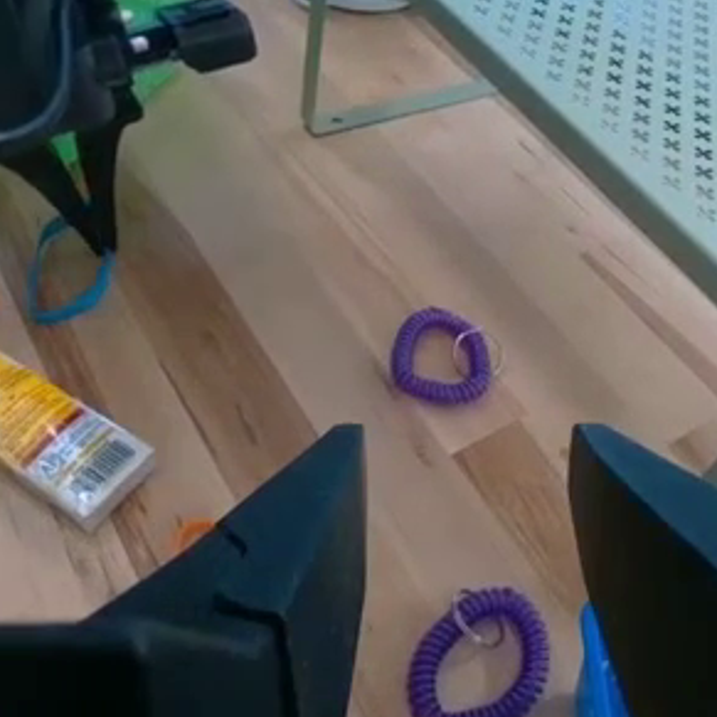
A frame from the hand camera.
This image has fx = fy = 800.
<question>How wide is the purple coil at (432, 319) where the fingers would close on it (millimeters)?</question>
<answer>Around 48 mm</answer>
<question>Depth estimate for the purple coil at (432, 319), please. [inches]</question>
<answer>Around 15.1 in</answer>
